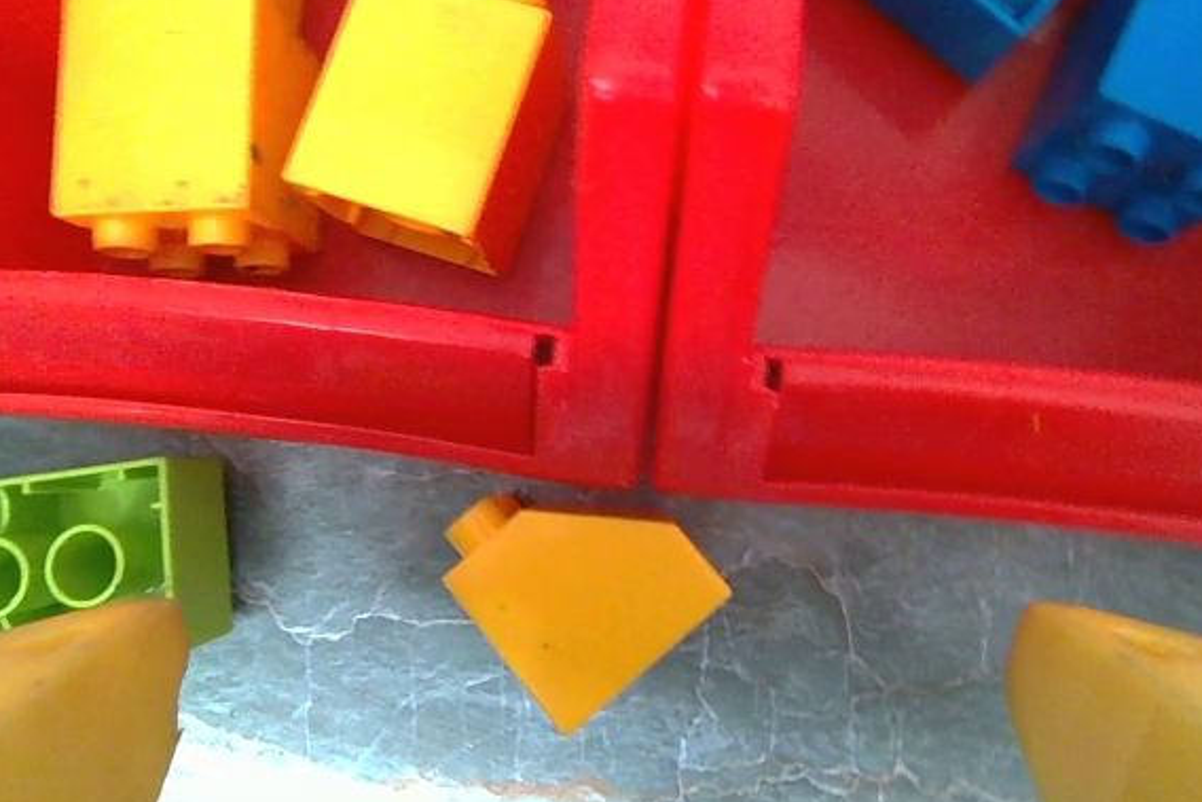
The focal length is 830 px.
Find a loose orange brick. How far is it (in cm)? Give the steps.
Location: (585, 604)
Endpoints: (510, 497), (651, 666)
Size in the image = √((651 - 510)² + (666 - 497)²) = 220 px
Actual size ≈ 3.4 cm
Depth = focal length × actual size / size in the image = 830 × 3.4 / 220 = 12.8 cm
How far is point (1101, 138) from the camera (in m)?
0.127
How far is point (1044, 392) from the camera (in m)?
0.103
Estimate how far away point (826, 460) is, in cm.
11.2
